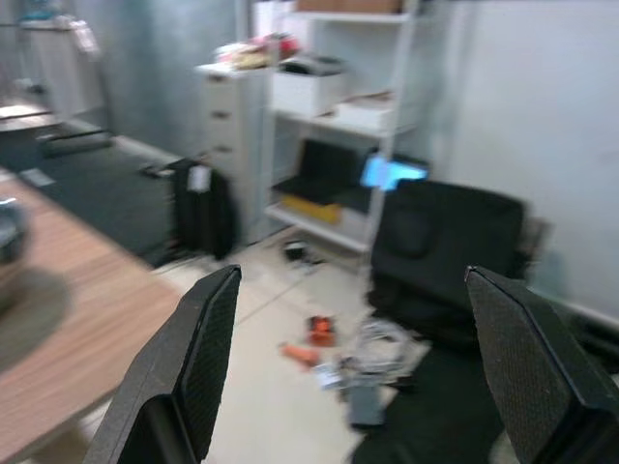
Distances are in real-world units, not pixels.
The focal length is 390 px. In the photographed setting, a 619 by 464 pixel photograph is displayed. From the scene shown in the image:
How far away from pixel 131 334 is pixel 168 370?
31.8cm

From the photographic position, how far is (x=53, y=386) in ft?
0.961

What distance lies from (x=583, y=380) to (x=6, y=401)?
1.162ft

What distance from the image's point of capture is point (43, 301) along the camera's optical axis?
0.361m

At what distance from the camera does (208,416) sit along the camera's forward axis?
0.080 meters

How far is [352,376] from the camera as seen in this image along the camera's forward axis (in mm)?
1150

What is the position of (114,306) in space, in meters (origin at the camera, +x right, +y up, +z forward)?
(-0.189, -0.075, 0.370)

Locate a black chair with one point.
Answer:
[435,251]

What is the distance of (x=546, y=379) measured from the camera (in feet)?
0.231

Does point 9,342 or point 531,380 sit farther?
point 9,342

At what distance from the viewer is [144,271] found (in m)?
0.416

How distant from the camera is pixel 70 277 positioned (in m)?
0.390

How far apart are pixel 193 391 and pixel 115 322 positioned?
328 millimetres

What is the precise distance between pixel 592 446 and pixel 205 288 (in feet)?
0.257

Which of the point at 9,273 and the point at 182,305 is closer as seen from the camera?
the point at 182,305

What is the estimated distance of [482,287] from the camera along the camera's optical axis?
100 millimetres

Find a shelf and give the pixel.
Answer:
[329,122]

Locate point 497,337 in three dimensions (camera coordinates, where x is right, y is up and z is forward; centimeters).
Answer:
(4.3, -2.5, 9.0)

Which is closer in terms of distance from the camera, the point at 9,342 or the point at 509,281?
the point at 509,281
